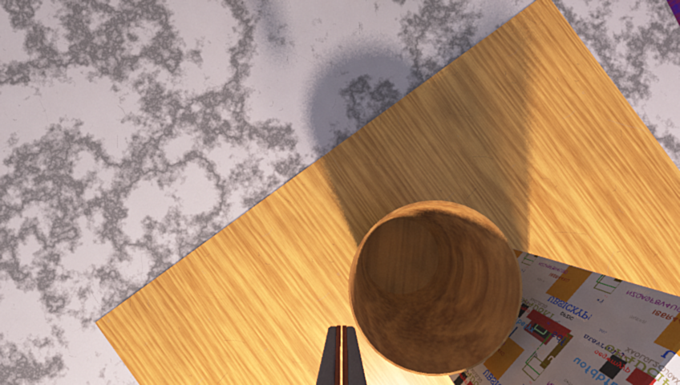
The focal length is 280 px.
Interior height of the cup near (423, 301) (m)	0.073
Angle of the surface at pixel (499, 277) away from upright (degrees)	10
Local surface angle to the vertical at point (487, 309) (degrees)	10
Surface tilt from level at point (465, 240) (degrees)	79
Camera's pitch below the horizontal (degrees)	89
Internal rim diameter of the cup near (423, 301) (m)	0.085
